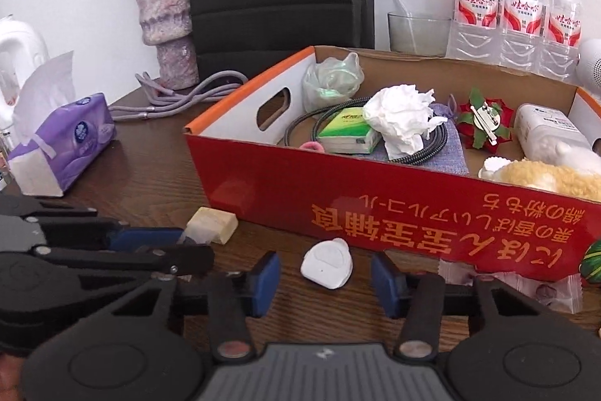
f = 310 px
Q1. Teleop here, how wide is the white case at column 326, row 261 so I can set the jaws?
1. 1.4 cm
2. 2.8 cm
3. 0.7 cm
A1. 2.

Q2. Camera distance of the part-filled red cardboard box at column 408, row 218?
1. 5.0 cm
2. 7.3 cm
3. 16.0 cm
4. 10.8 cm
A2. 3.

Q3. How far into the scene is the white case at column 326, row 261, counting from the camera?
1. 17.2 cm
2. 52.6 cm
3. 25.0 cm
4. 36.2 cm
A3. 1.

